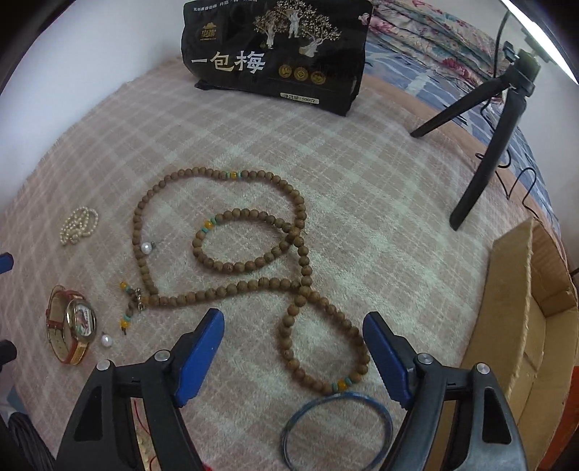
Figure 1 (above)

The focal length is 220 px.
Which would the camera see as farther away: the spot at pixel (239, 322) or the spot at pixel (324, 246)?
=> The spot at pixel (324, 246).
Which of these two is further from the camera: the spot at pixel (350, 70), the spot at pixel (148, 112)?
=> The spot at pixel (148, 112).
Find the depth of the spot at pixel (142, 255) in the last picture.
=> Roughly 134 millimeters.
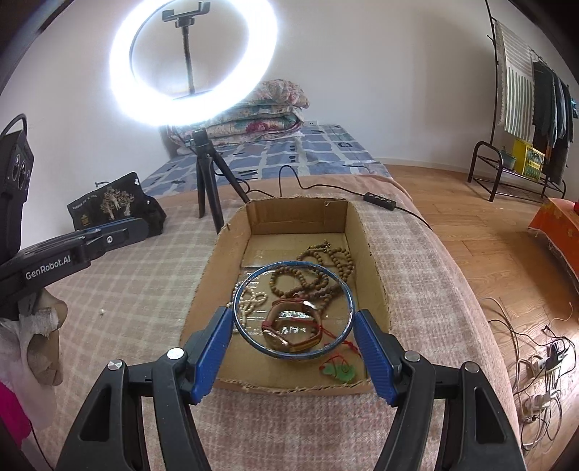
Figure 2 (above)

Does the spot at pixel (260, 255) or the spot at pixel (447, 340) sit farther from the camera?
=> The spot at pixel (260, 255).
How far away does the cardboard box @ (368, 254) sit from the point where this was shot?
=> Roughly 235 millimeters.
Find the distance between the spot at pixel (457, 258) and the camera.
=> Roughly 730 millimeters.
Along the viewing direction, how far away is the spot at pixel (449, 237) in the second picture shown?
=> Roughly 832 millimeters.
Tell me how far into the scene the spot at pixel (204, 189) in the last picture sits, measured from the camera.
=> Roughly 409 millimeters.
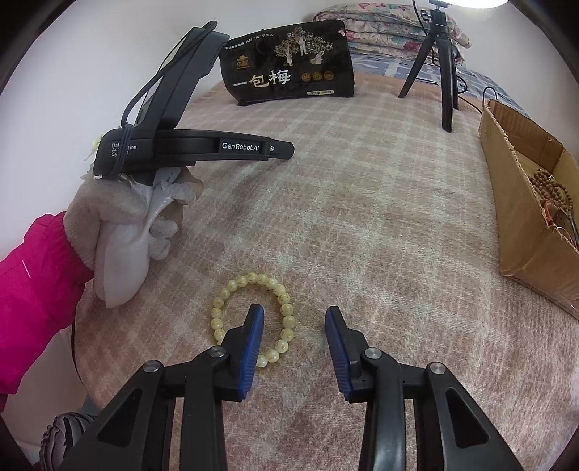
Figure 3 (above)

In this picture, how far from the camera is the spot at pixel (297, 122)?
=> Roughly 266 millimeters.
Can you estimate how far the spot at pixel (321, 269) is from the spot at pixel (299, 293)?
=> Roughly 21 millimeters.
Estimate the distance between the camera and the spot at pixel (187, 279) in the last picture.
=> Roughly 164 millimeters.
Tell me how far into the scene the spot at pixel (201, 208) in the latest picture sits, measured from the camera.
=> Roughly 205 millimeters.
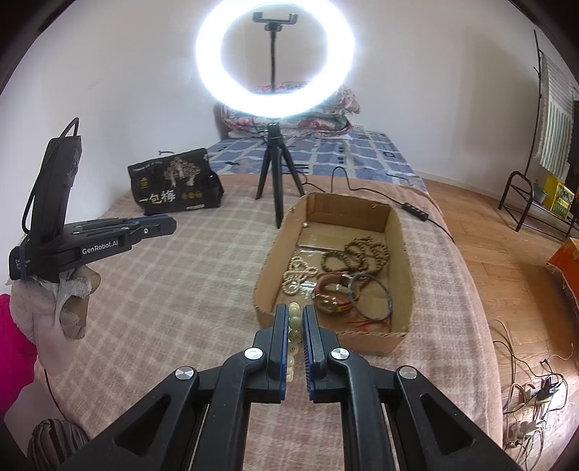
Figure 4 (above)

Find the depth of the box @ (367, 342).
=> Roughly 205 millimeters.
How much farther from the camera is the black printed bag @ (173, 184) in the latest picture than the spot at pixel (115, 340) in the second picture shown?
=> 238 millimeters.
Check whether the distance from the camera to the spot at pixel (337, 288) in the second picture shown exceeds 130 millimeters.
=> Yes.
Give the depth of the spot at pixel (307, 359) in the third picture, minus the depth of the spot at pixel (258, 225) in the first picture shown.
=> -34 millimeters.
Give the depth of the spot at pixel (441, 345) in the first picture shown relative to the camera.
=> Roughly 122 millimeters.
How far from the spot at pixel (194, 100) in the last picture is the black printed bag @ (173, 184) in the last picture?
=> Roughly 722 millimeters.
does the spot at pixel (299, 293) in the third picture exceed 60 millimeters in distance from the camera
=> Yes.
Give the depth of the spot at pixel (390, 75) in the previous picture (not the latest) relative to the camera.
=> Roughly 431 millimeters.
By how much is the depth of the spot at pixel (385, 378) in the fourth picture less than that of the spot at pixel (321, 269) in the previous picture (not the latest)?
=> 84 millimeters.
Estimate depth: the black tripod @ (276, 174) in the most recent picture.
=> Roughly 414 millimeters.
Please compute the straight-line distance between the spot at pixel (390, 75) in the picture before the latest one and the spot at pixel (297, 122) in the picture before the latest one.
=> Roughly 450 millimeters.
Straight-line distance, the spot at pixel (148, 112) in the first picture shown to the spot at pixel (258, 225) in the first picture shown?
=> Roughly 241 millimeters.
